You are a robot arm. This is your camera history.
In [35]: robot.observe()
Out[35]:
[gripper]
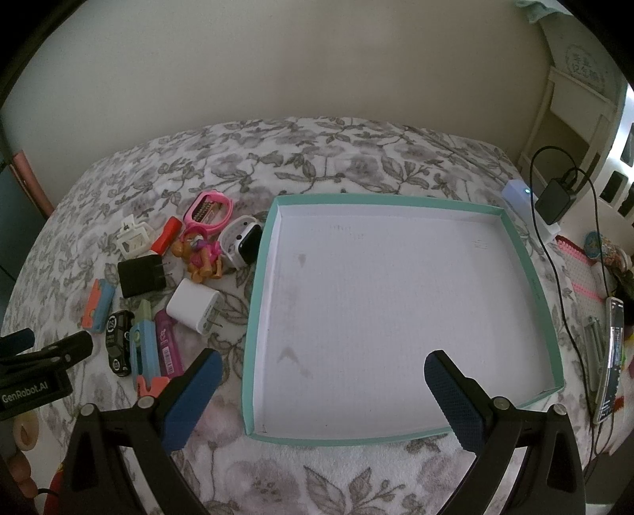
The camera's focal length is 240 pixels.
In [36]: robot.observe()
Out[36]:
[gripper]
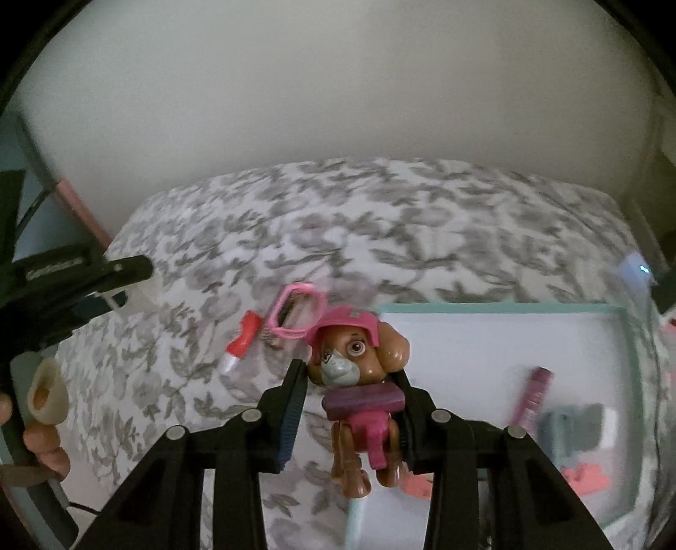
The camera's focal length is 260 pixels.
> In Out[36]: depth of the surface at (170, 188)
24.8 inches.
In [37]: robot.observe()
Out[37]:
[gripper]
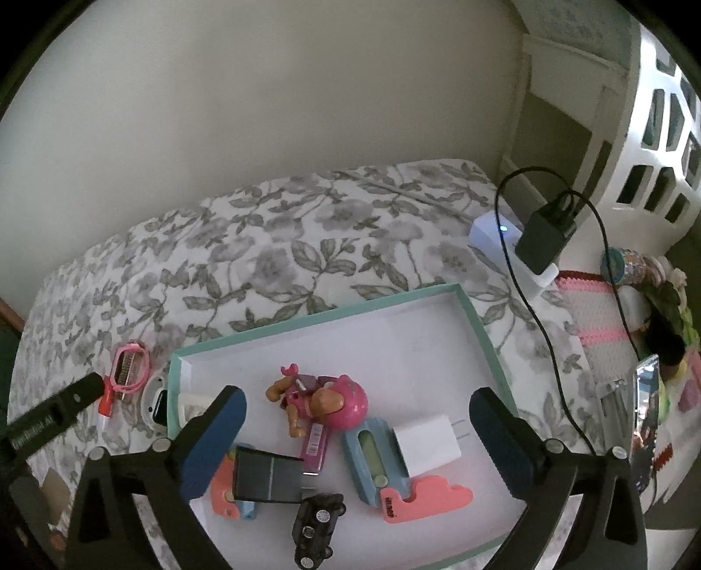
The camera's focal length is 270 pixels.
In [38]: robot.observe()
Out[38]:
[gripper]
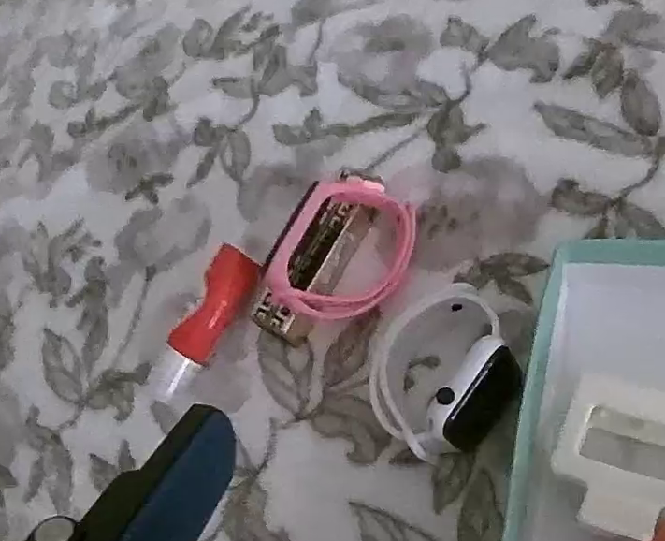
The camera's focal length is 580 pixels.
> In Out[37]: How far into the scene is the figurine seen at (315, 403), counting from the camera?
7.1 inches.
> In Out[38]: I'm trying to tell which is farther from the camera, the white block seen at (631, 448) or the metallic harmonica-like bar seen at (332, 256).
The metallic harmonica-like bar.
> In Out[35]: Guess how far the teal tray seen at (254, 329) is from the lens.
7.3 inches.
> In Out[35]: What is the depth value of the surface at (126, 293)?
8.2 inches.
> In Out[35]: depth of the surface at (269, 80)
15.5 inches.
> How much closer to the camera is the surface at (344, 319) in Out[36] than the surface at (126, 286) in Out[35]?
4.0 inches.
